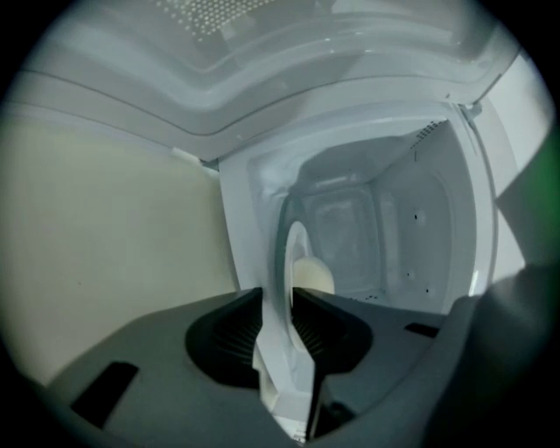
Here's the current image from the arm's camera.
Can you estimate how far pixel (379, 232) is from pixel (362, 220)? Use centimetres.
Approximately 4.8 cm.
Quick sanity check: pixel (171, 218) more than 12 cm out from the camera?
No
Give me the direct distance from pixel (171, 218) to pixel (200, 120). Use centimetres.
Roughly 7.0 cm in a straight line.
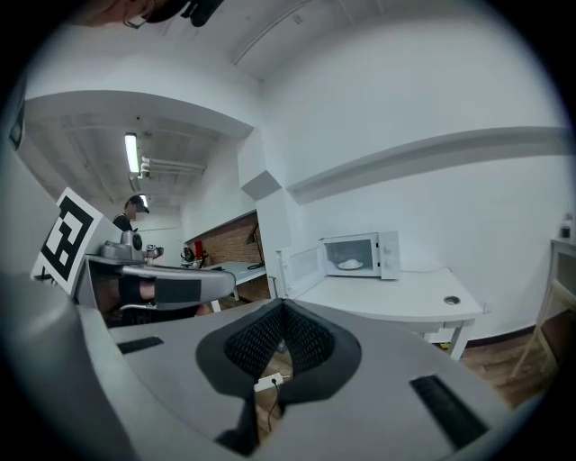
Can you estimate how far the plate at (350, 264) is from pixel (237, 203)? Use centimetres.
Approximately 159.3 cm.
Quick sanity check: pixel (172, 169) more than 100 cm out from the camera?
Yes
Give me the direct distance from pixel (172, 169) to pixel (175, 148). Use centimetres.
Roughly 67.1 cm in a straight line.
